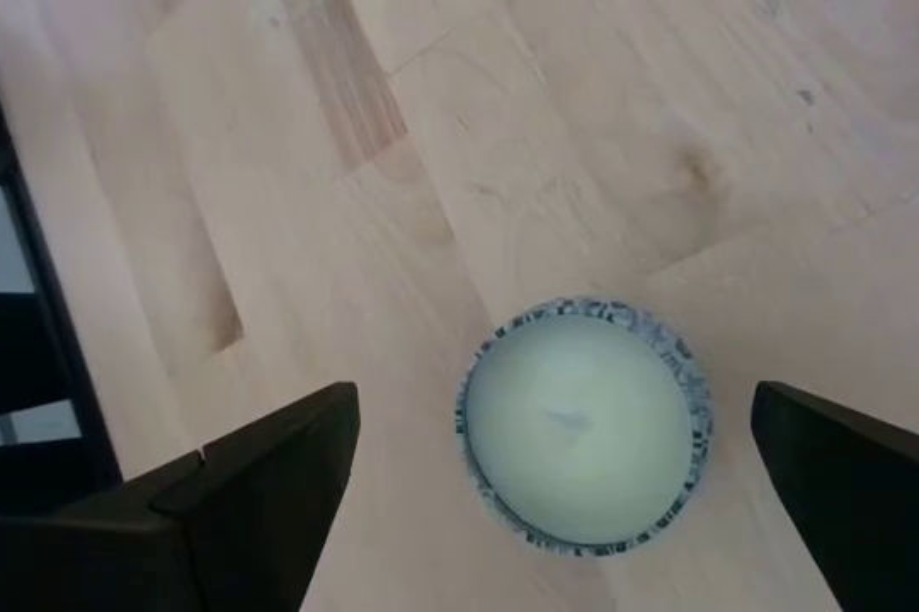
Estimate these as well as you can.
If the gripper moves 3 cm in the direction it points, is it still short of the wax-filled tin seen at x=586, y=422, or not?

no

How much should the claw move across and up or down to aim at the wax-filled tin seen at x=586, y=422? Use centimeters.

right: 1.0 cm, down: 1.5 cm

